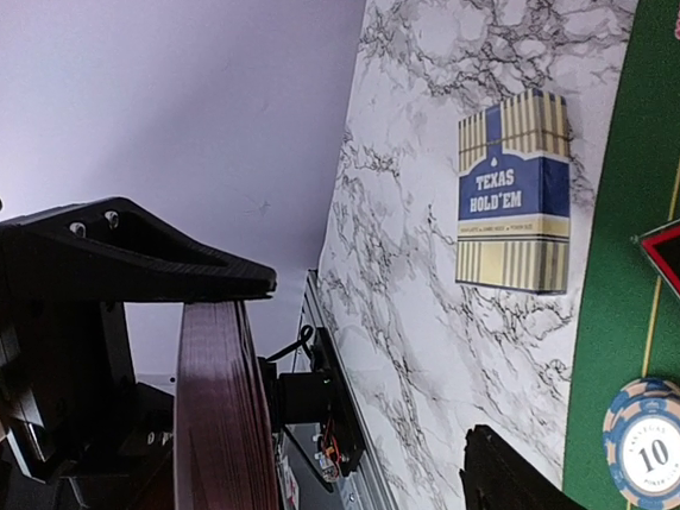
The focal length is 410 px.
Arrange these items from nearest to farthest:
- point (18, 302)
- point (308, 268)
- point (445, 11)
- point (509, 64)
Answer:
point (18, 302)
point (509, 64)
point (445, 11)
point (308, 268)

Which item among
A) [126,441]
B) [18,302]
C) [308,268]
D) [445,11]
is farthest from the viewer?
[308,268]

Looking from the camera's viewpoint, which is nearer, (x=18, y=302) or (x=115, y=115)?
(x=18, y=302)

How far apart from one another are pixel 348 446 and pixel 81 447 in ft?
1.040

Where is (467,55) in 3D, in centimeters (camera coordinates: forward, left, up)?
(23.6, -8.4, 12.9)

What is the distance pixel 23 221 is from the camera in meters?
0.095

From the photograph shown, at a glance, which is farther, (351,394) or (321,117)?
(321,117)

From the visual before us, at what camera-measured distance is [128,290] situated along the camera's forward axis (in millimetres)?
103

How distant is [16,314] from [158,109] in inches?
17.59

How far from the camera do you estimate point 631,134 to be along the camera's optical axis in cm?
12.5

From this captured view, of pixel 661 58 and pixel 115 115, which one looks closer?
pixel 661 58

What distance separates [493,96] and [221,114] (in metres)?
0.380

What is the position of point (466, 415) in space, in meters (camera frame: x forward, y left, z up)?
(0.227, -0.076, -0.097)

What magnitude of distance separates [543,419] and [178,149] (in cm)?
50.5

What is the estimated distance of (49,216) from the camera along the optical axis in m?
0.103

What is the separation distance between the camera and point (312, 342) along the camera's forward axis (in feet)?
1.868

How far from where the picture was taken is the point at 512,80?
19.5 centimetres

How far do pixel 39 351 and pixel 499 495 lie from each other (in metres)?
0.136

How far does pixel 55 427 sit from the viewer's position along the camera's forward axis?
0.108m

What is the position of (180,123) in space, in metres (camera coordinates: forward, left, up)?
(0.485, 0.207, 0.171)

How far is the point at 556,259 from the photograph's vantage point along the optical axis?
0.158m

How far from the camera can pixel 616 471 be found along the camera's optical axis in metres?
0.108

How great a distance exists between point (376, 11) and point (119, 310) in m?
0.398
